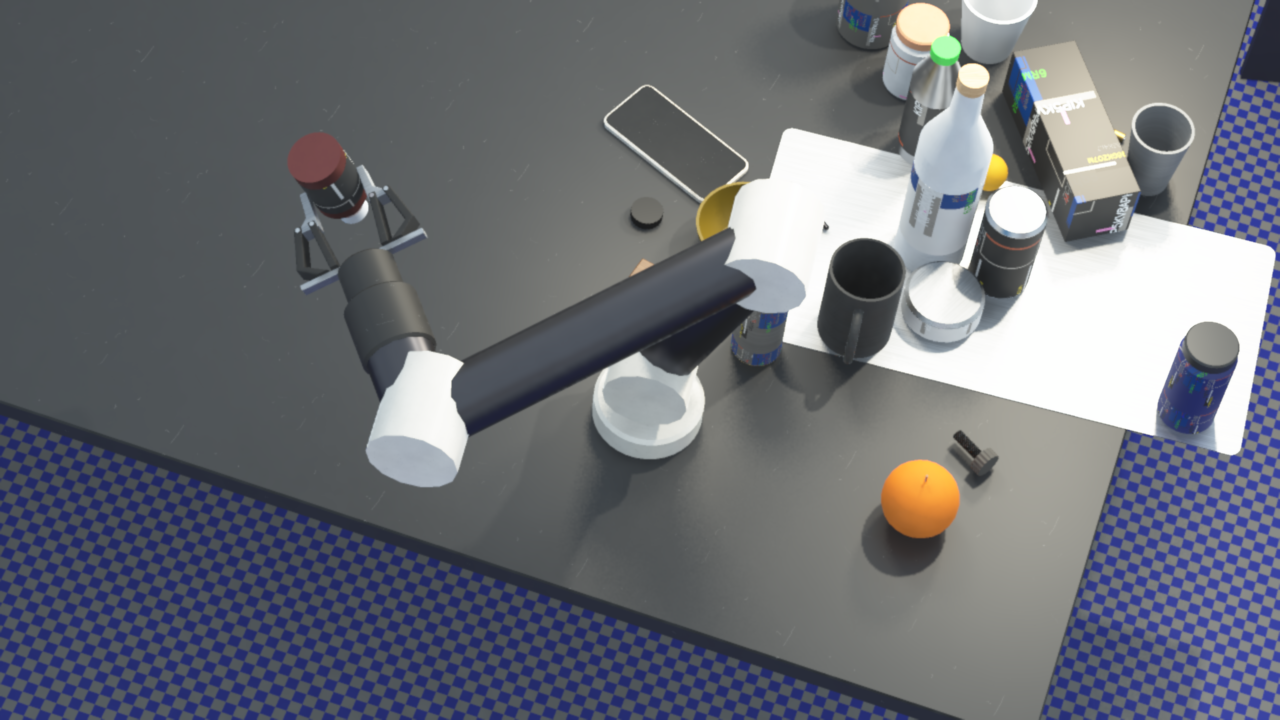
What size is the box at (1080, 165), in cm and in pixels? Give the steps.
Physical span ≈ 22.1 cm
Endpoints: (1032, 48), (1109, 232)
Apparent span = √((1109 − 1032)² + (232 − 48)²) = 199 px
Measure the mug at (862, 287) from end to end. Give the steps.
Physical span ≈ 13.3 cm
Endpoints: (844, 361), (875, 239)
Apparent span = √((875 − 844)² + (361 − 239)²) = 126 px
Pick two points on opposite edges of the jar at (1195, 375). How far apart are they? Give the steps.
Physical span ≈ 5.9 cm
Endpoints: (1171, 366), (1226, 388)
Apparent span = √((1226 − 1171)² + (388 − 366)²) = 59 px
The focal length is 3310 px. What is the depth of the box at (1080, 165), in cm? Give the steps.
Distance = focal length × physical span / apparent span = 3310 × 22.1 / 199 = 367.6 cm
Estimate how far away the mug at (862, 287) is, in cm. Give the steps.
Distance = focal length × physical span / apparent span = 3310 × 13.3 / 126 = 349.4 cm
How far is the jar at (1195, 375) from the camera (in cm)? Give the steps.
Distance = focal length × physical span / apparent span = 3310 × 5.9 / 59 = 331.0 cm
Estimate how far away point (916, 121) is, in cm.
352.5
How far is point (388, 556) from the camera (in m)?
4.02
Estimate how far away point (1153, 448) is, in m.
4.18
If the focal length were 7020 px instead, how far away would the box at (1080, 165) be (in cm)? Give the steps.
Distance = focal length × physical span / apparent span = 7020 × 22.1 / 199 = 779.6 cm
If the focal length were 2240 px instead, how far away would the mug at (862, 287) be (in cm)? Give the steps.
Distance = focal length × physical span / apparent span = 2240 × 13.3 / 126 = 236.4 cm
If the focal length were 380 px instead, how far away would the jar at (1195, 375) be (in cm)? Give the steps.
Distance = focal length × physical span / apparent span = 380 × 5.9 / 59 = 38.0 cm
